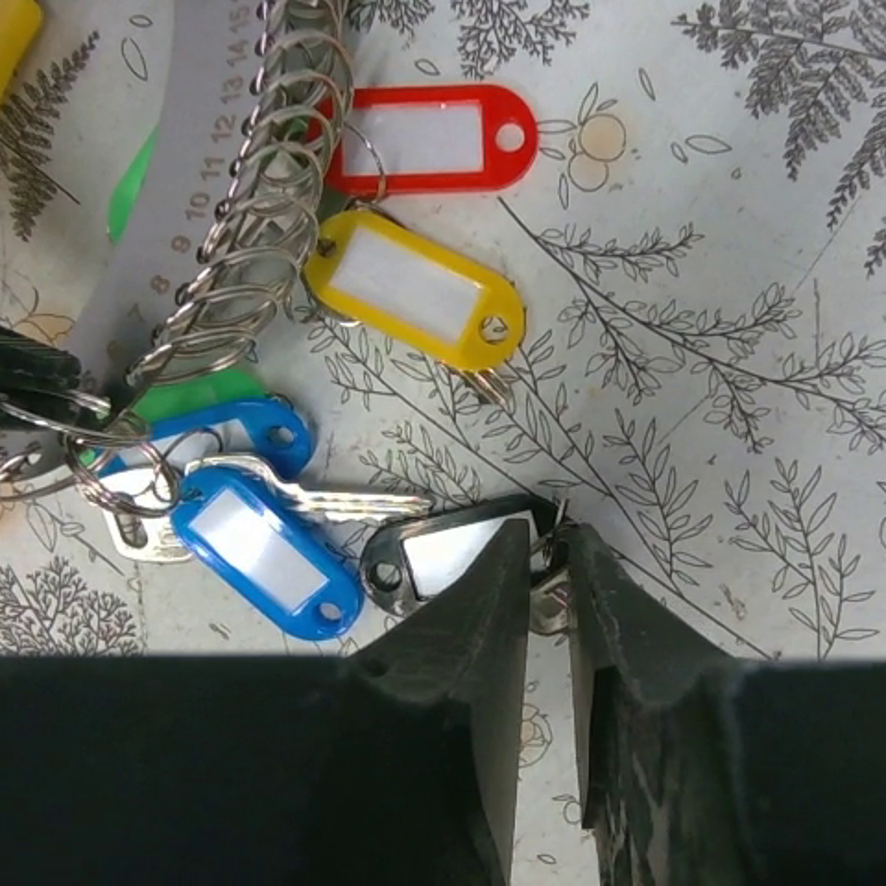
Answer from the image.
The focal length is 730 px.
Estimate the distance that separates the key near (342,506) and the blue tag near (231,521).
2.4 centimeters.

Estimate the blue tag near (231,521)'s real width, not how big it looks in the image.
2.1 centimeters.

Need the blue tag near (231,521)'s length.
4.8 centimeters.

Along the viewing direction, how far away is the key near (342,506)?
16.3 centimeters.

